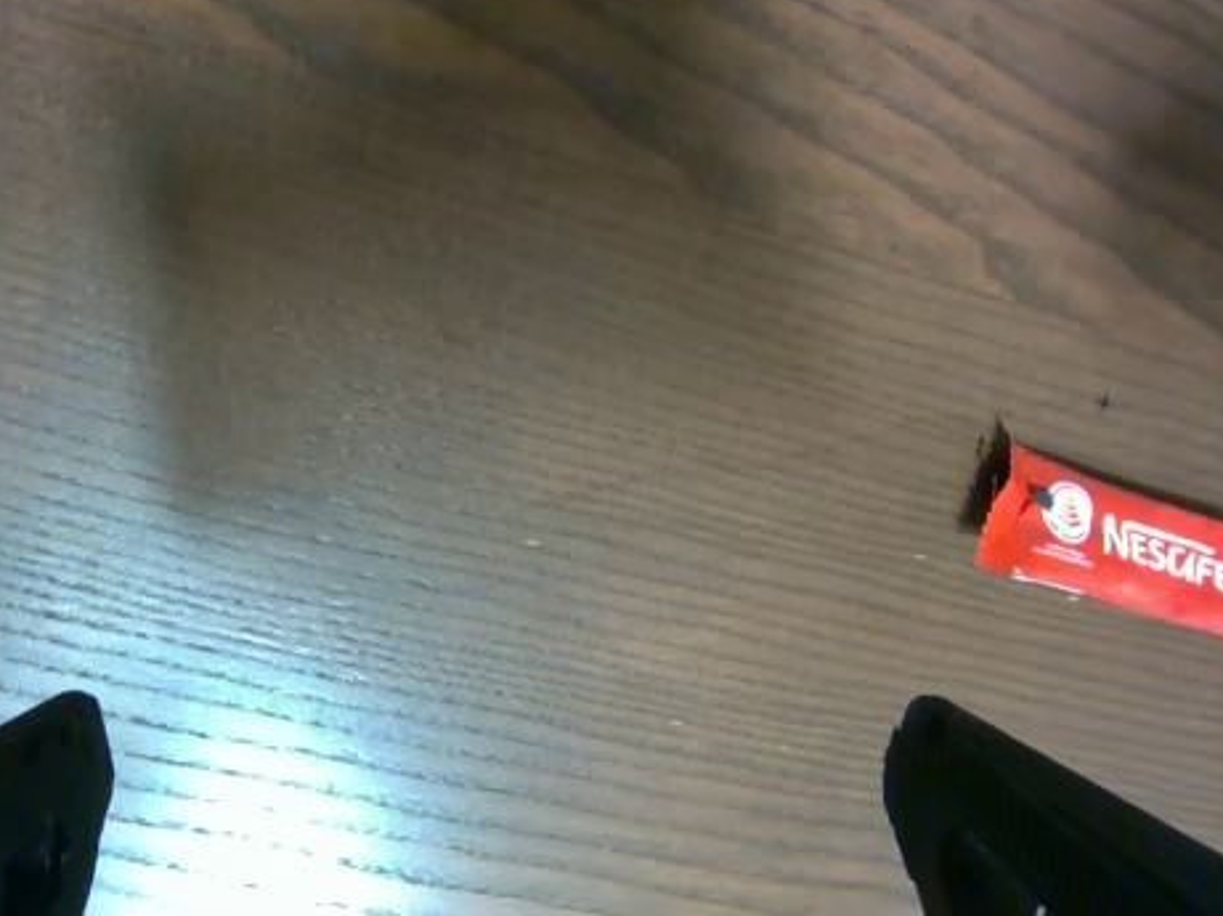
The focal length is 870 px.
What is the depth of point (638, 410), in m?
0.195
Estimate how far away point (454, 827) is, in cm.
19.7
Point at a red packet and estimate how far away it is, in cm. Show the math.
Pixel: (1078, 534)
Edges: (1138, 612), (1180, 509)
Size in pixels = sqrt((1180 - 1138)**2 + (612 - 509)**2) = 111 px
Real size ~ 3.0 cm
Depth = focal length * real size / size in pixels = 870 * 3.0 / 111 = 23.5 cm
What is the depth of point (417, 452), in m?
0.185
